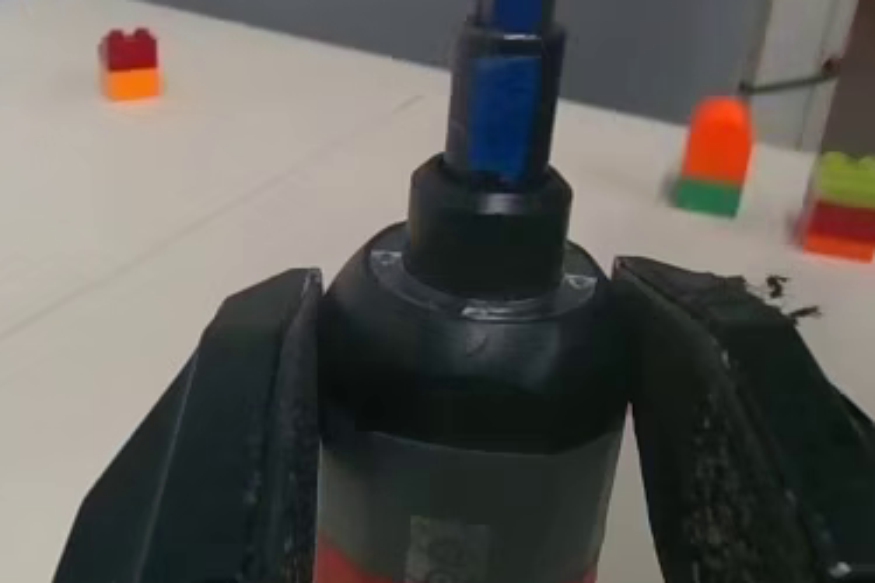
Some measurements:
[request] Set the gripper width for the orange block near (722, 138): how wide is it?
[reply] 0.032 meters
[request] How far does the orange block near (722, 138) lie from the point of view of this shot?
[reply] 0.461 meters
